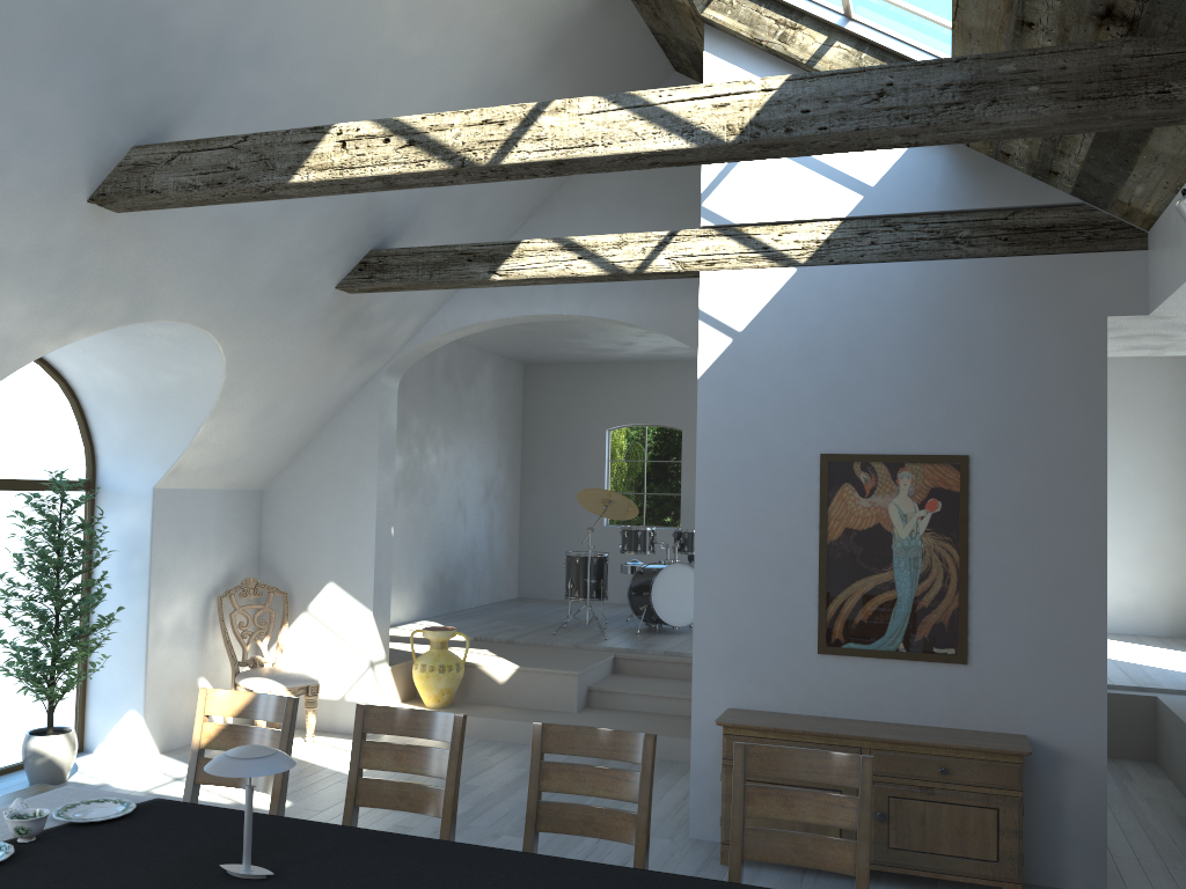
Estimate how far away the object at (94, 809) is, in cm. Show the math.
Opposite edges: (54, 815), (136, 806)
Real span: about 27.5 cm
Apparent span = sqrt((136 - 54)^2 + (815 - 806)^2) = 82 px
Focal length: about 1030 px
Depth = focal length * real span / apparent span = 1030 * 27.5 / 82 = 345.4 cm
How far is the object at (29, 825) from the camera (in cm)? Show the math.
Opposite edges: (3, 814), (49, 814)
Real span: about 14.2 cm
Apparent span = 49 - 3 = 46 px
Depth = focal length * real span / apparent span = 1030 * 14.2 / 46 = 318.0 cm
